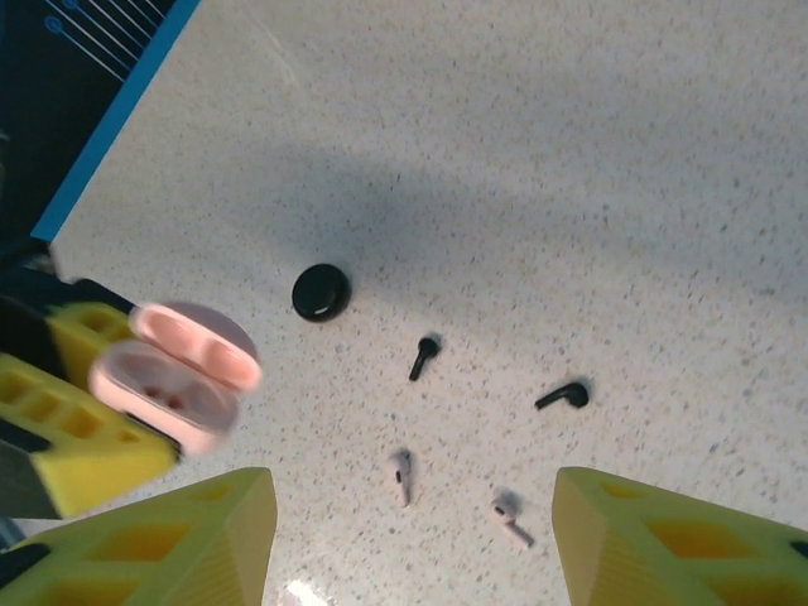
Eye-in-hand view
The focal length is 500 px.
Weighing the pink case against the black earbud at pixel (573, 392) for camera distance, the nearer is the pink case.
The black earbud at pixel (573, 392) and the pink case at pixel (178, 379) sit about 0.22 metres from each other.
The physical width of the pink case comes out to 0.04 metres.
